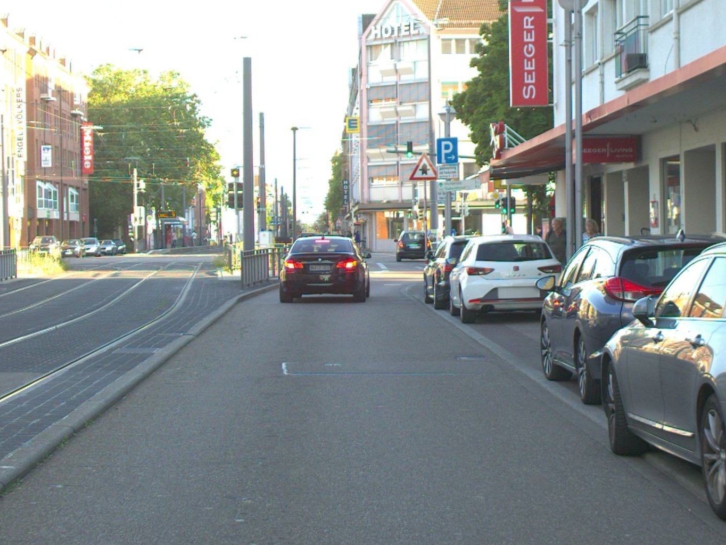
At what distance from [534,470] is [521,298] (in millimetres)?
17496

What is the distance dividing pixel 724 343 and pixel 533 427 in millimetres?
4946

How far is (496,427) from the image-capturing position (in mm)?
14652

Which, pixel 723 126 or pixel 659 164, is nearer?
pixel 723 126

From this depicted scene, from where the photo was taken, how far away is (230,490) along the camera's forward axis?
10930 millimetres

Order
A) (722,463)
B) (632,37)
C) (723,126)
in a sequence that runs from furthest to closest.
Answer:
(632,37) > (723,126) > (722,463)

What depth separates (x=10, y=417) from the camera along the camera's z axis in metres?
14.6

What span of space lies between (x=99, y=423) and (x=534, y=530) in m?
5.51

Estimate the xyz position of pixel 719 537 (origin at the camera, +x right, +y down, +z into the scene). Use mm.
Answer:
(1808, 1333, 9287)

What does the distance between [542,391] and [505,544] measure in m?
9.30

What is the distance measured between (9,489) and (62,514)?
0.62m

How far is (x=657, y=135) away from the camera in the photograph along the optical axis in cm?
3606

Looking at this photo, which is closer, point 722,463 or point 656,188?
point 722,463

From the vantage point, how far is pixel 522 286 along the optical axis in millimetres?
29422

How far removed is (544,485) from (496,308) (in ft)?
60.9

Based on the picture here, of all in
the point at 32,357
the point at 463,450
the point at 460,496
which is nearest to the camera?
the point at 460,496

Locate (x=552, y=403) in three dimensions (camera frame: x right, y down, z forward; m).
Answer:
(1.73, 1.19, 16.74)

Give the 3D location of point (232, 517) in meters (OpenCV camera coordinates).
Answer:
(-0.71, 1.33, 9.99)

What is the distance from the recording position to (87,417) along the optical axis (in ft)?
47.7

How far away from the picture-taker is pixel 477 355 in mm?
23319

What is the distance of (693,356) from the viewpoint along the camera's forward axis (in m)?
10.2

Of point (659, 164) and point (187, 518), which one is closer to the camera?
point (187, 518)

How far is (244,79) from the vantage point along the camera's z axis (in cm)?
5298
